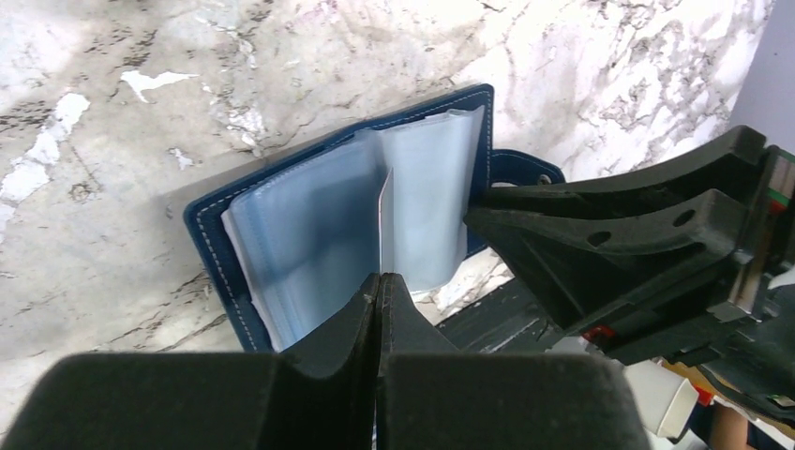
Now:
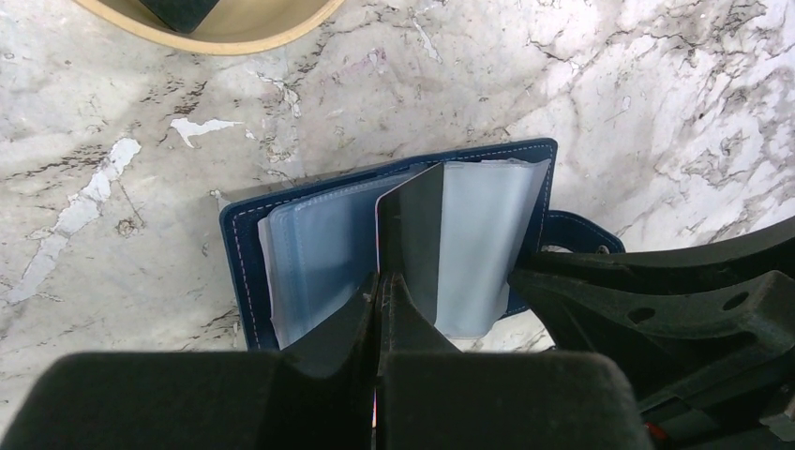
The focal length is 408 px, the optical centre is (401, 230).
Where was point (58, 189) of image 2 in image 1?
[0, 152]
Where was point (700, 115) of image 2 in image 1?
[613, 64]
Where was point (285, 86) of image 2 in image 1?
[239, 36]
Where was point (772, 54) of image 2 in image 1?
[666, 8]
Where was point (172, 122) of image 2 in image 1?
[122, 75]
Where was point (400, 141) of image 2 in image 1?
[355, 92]
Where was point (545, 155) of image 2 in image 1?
[483, 100]
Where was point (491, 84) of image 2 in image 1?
[436, 34]
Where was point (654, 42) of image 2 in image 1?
out of view
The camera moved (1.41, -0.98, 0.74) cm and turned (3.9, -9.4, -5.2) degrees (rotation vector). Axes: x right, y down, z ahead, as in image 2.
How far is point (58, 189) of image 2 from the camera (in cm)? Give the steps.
In image 1: (0, 152)
Lens distortion: small
With the camera's turn undone = (0, 152) rotated by (-3.9, 9.4, 5.2) degrees = (124, 160)
Shift in x = 124 - 58 = 66 px
Pixels from centre = 124 - 401 = -277 px
Depth = (focal length * move right - pixels from centre * move ahead) / shift = (408 * 1.41 - (-277) * 0.74) / 66 = (575.28 - (-204.98)) / 66 = 780.26 / 66 = 11.8 cm
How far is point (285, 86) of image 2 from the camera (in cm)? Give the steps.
In image 1: (239, 36)
Lens distortion: small
With the camera's turn undone = (239, 36) rotated by (-3.9, 9.4, 5.2) degrees = (331, 67)
Shift in x = 331 - 285 = 46 px
Pixels from centre = 331 - 401 = -70 px
Depth = (focal length * move right - pixels from centre * move ahead) / shift = (408 * 1.41 - (-70) * 0.74) / 46 = (575.28 - (-51.8)) / 46 = 627.08 / 46 = 13.6 cm
